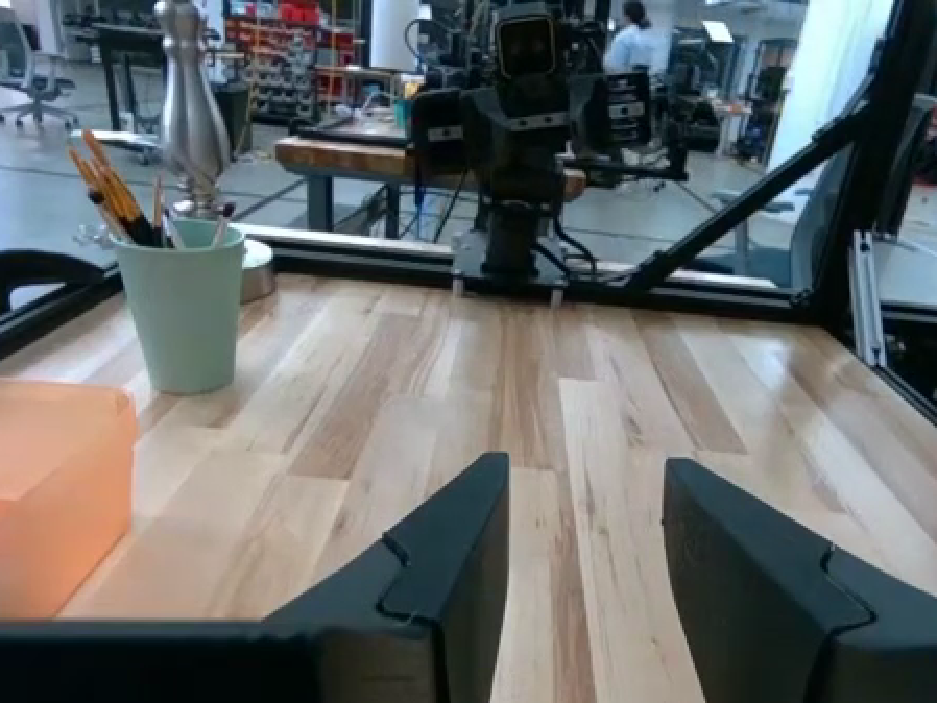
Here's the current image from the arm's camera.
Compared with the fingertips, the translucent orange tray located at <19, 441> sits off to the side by 0.274m left.
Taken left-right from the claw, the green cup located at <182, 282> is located 0.238m left.
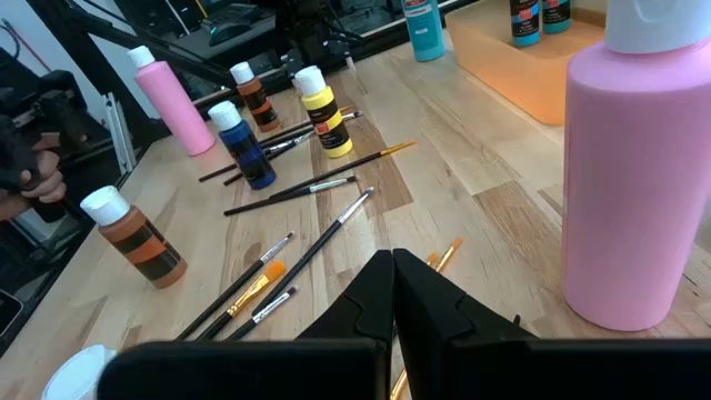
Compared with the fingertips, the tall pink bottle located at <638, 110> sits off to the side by 0.079m right.
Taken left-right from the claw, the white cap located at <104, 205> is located 0.215m left.
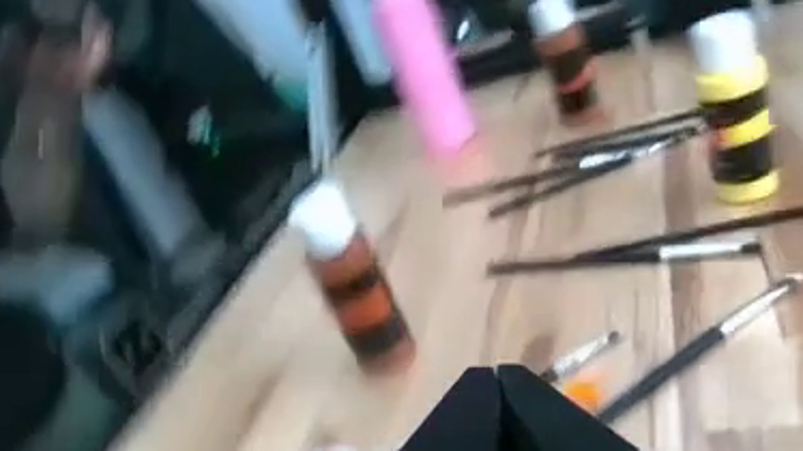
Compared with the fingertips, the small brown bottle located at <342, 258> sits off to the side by 0.058m left.
